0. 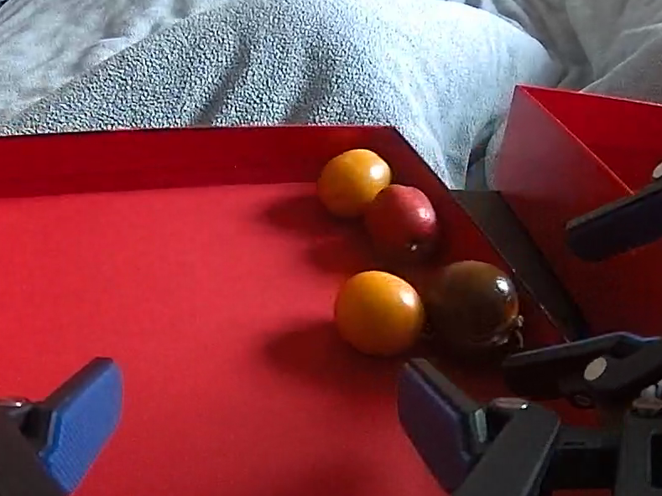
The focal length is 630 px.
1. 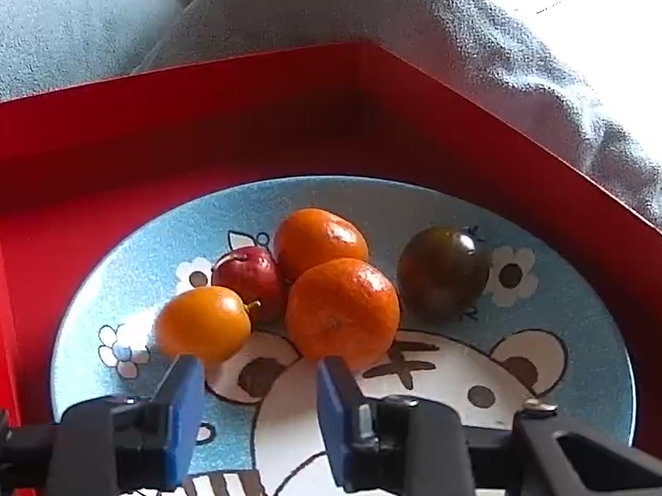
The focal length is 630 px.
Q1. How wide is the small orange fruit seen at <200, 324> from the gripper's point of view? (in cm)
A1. about 3 cm

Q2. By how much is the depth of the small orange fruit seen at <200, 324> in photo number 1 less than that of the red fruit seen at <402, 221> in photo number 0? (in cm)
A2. 5 cm

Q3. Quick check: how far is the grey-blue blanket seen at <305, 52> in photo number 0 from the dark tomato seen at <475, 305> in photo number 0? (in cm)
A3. about 21 cm

